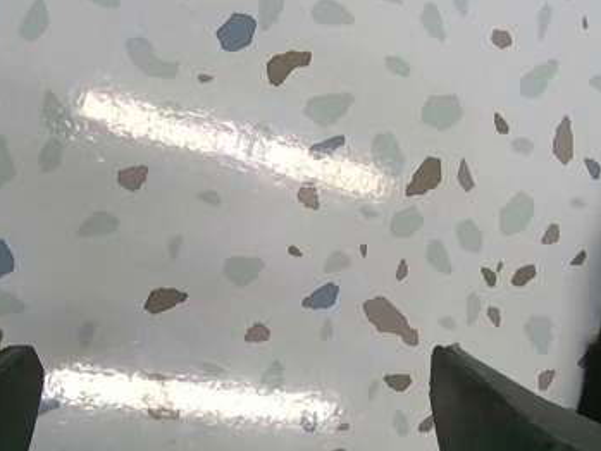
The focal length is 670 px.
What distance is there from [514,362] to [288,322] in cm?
11.2

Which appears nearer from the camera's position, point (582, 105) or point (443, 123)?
point (443, 123)

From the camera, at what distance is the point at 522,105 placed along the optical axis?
0.29 m

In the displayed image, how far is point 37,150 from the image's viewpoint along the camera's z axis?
21.7 centimetres

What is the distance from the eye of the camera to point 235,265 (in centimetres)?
24.7

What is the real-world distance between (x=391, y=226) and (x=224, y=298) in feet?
0.24

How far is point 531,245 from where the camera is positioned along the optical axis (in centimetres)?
30.2

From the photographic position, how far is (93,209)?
225 mm

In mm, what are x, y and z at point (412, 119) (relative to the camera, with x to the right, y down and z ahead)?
(44, -42, 273)

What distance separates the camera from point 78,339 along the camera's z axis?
0.23m

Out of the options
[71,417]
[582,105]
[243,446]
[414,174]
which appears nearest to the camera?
[71,417]

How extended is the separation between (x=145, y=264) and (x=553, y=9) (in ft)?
0.68

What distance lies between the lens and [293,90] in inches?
9.91

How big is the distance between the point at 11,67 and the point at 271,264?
0.11 m

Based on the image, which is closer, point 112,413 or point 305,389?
point 112,413

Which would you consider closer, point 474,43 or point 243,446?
point 243,446

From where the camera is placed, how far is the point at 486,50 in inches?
11.23

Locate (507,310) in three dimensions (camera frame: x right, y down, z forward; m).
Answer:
(0.091, 0.038, 0.299)

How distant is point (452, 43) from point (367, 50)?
0.04 metres

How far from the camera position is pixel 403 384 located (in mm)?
280

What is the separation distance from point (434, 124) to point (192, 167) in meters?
0.10

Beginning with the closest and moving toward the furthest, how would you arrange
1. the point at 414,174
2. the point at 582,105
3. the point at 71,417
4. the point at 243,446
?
the point at 71,417
the point at 243,446
the point at 414,174
the point at 582,105

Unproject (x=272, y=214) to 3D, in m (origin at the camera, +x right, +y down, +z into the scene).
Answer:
(-0.011, -0.004, 0.251)
